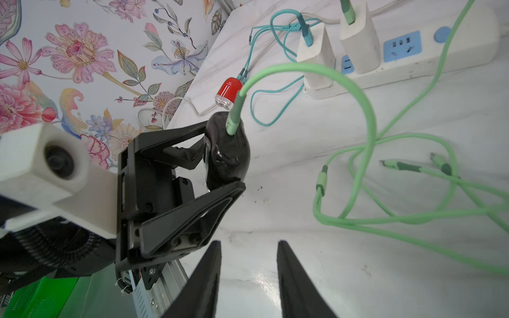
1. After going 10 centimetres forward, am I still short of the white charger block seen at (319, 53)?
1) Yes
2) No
1) Yes
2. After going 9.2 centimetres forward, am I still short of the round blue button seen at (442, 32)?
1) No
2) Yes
2) Yes
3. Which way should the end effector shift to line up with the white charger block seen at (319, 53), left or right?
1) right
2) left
1) right
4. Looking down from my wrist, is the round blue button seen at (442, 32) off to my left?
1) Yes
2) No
2) No
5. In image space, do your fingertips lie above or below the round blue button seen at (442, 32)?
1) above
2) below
2) below
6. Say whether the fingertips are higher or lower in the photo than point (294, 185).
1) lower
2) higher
1) lower
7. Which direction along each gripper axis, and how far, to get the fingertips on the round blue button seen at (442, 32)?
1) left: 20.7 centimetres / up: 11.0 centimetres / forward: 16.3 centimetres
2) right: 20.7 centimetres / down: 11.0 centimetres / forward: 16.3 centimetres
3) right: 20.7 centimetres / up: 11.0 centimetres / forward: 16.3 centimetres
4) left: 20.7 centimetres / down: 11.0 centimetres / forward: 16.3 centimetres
3) right: 20.7 centimetres / up: 11.0 centimetres / forward: 16.3 centimetres
